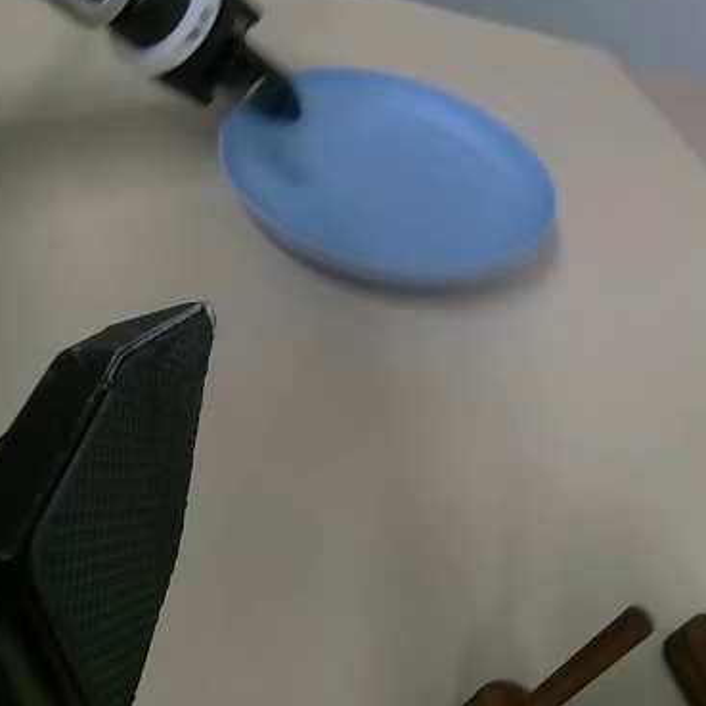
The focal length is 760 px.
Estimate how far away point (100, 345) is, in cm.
7.6
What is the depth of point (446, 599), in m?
0.28
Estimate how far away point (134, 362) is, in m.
0.07
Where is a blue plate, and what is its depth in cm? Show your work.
Pixel: (387, 175)
Opposite edges: (221, 133), (556, 229)
Span in pixels = sqrt((556 - 221)^2 + (229 - 133)^2) = 348 px
Physical span ≈ 20.3 cm
Depth = focal length * physical span / span in pixels = 760 * 20.3 / 348 = 44.3 cm
